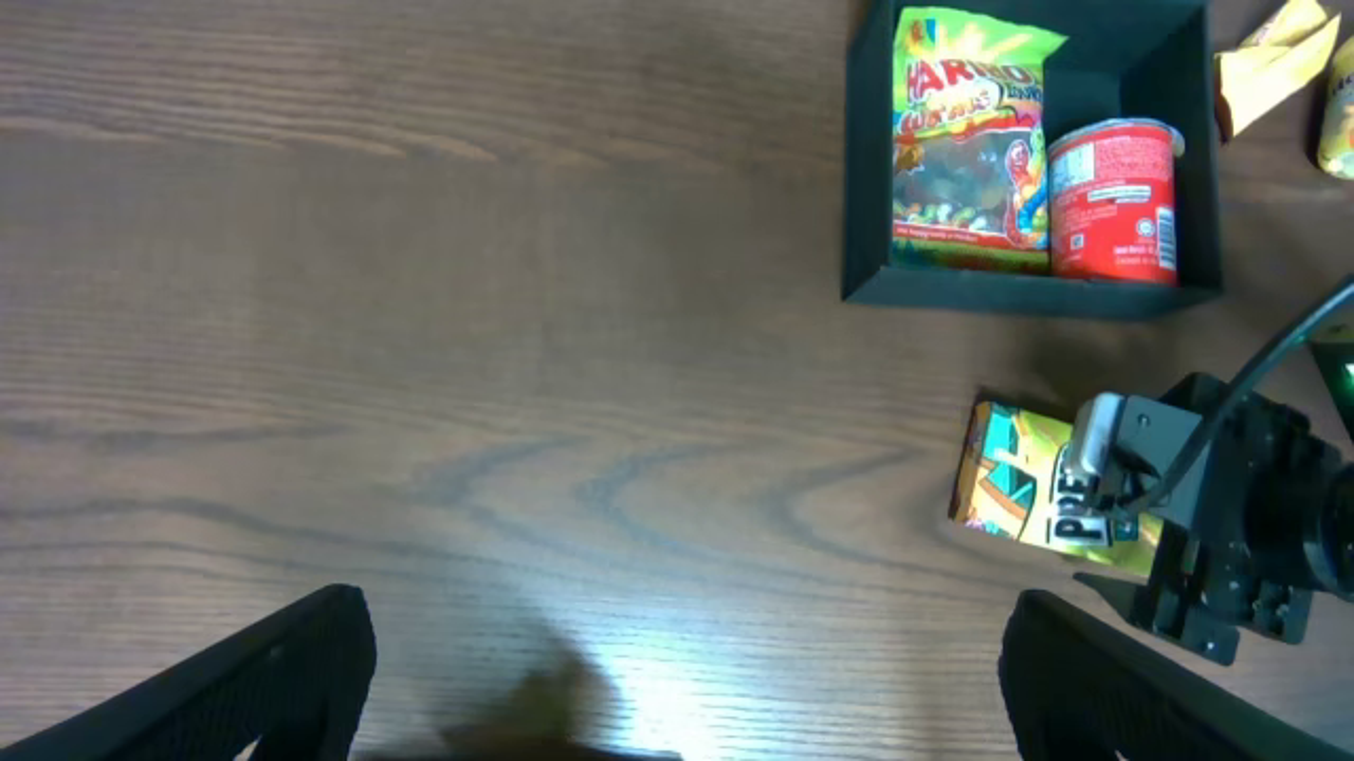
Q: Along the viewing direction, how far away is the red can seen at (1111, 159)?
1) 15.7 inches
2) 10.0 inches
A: 1
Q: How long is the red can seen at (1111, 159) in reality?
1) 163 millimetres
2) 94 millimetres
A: 2
